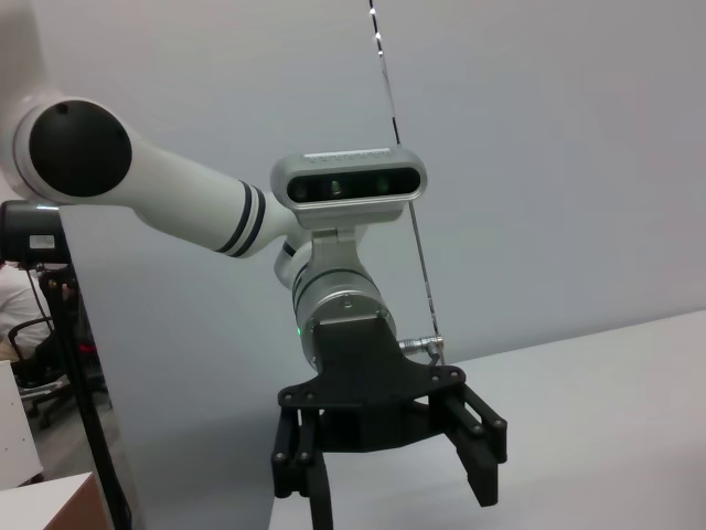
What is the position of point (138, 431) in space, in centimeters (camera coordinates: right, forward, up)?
(-26.8, 81.2, -19.8)

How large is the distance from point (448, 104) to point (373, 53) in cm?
10.4

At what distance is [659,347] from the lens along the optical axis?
2.462ft

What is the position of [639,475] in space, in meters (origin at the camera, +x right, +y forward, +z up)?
(0.208, 0.505, -0.156)

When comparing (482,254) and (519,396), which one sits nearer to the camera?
(519,396)

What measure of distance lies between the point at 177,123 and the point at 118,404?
0.34 metres

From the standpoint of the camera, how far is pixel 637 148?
2.594ft

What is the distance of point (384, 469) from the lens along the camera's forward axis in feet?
1.94

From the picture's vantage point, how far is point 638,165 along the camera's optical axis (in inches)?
31.23

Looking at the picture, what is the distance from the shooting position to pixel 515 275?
813 millimetres

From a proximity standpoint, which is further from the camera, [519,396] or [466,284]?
[466,284]

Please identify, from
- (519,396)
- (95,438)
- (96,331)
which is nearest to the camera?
(519,396)

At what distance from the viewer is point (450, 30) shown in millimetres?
770

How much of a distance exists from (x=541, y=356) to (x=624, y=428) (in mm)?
219

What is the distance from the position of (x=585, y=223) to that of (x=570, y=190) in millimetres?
44

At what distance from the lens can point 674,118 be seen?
30.96 inches

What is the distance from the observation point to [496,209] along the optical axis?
2.623 ft

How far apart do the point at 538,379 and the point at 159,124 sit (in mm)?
513

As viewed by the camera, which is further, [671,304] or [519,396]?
[671,304]

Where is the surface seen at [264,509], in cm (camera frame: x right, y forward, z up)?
(-11.9, 82.8, -29.9)

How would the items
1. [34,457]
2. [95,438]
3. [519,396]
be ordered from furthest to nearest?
[34,457]
[95,438]
[519,396]

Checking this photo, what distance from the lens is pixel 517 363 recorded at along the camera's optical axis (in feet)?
2.57

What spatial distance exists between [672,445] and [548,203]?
0.34 metres
